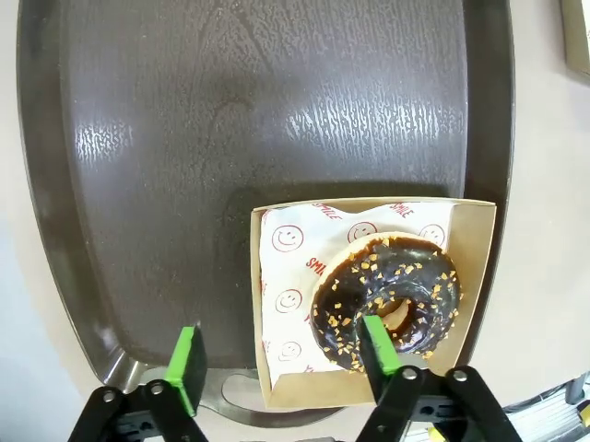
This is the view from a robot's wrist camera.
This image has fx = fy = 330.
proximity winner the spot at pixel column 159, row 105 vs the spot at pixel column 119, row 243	spot at pixel column 159, row 105
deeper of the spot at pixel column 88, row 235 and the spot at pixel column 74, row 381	spot at pixel column 74, row 381
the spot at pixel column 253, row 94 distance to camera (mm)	172
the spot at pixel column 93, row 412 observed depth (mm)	75
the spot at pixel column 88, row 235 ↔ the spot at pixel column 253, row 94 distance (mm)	143
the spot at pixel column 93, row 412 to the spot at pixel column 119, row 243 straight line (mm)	144
